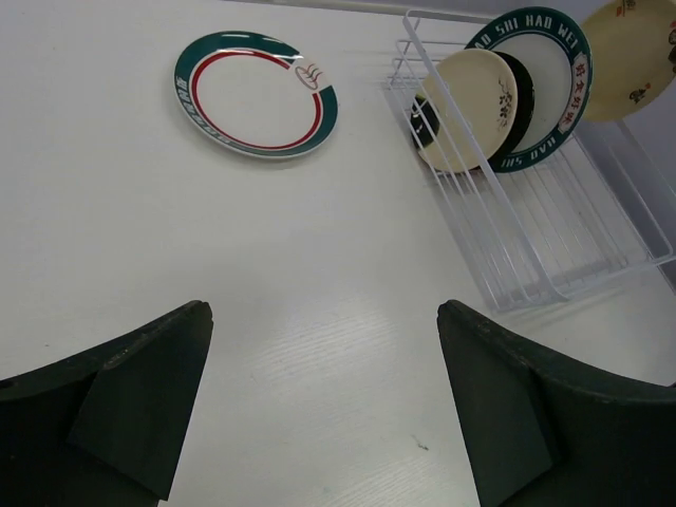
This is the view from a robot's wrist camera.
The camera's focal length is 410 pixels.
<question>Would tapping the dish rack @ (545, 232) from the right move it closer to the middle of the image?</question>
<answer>yes</answer>
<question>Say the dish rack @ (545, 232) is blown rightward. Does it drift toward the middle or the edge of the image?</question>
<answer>the edge</answer>
